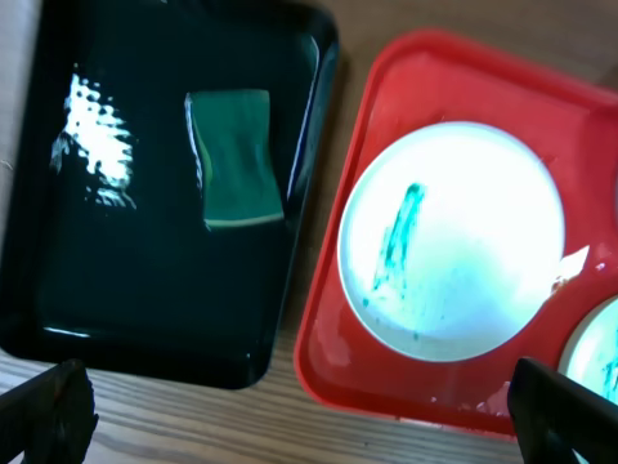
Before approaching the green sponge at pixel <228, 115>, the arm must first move 49 millimeters left and 21 millimeters up.
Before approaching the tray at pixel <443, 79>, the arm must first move 108 millimeters right and 38 millimeters up.
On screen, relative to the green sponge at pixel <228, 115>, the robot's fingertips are lower.
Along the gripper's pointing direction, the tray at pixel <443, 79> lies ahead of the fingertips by 269 millimeters.
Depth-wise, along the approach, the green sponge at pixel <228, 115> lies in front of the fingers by 211 millimeters.
